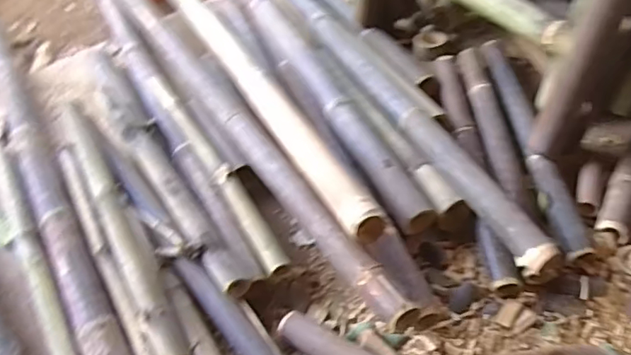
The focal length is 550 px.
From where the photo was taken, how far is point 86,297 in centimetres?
105.7

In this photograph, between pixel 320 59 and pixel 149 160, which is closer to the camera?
pixel 149 160

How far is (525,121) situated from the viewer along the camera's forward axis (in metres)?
1.13

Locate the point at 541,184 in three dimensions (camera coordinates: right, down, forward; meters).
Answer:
(0.456, 0.015, 1.047)

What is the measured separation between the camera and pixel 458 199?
1026 mm

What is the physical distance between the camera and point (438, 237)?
3.379 feet

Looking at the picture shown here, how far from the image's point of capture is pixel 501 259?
0.94 metres

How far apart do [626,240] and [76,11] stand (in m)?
1.99

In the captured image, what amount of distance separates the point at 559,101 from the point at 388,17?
0.62m

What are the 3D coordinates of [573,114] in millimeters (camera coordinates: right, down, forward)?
(504, -122, 1006)

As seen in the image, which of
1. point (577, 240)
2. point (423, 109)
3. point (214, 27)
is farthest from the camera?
point (214, 27)

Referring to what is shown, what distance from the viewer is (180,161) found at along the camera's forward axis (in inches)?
48.41

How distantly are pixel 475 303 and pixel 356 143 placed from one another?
394mm

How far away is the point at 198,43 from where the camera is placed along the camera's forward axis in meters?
1.53

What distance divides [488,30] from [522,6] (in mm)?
411

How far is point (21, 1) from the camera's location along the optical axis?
210.0cm

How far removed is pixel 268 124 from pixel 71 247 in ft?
1.43

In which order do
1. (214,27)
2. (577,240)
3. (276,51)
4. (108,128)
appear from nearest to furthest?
1. (577,240)
2. (108,128)
3. (276,51)
4. (214,27)

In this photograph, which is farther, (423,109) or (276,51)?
(276,51)

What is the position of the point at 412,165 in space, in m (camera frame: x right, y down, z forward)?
(0.201, -0.025, 1.091)

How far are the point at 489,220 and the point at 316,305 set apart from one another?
34.9 cm

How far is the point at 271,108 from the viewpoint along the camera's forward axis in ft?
3.80

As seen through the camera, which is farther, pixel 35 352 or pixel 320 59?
pixel 320 59
